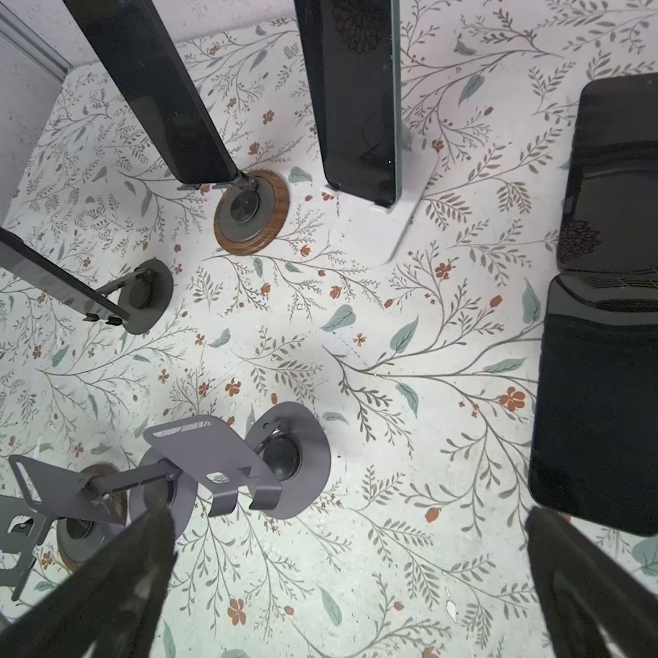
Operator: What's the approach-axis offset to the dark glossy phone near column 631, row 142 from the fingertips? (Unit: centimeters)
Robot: 22.5
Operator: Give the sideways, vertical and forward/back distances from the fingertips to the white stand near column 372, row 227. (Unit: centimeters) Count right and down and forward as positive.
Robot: (+2.1, -0.8, +26.6)
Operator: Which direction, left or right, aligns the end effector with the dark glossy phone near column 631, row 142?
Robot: right
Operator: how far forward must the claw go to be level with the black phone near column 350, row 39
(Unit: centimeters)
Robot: 19.9
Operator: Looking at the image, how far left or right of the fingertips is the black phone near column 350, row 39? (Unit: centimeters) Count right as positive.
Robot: +0.2
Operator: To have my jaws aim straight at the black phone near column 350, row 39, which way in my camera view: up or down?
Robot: up
